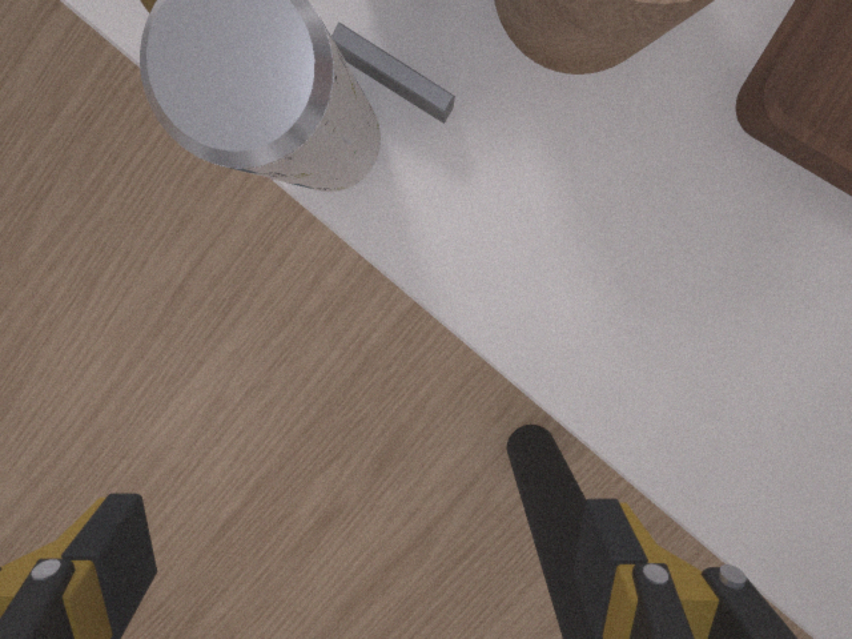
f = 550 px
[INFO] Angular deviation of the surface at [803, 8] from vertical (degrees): 1
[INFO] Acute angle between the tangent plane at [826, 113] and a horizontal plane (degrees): 0
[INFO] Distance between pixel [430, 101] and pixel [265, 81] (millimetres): 115
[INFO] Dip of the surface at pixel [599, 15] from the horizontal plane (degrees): 87
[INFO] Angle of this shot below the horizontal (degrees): 80
